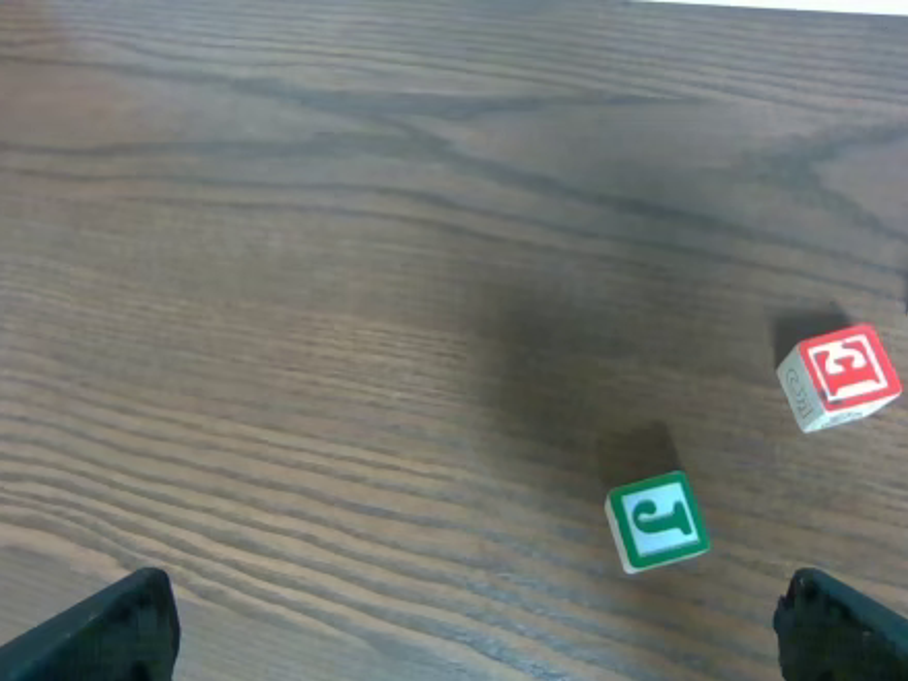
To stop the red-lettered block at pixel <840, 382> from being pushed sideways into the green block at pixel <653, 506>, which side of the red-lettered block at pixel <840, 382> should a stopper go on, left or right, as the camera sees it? left
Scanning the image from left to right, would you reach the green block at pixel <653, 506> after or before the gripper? after
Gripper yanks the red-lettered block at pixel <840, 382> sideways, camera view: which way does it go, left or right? left
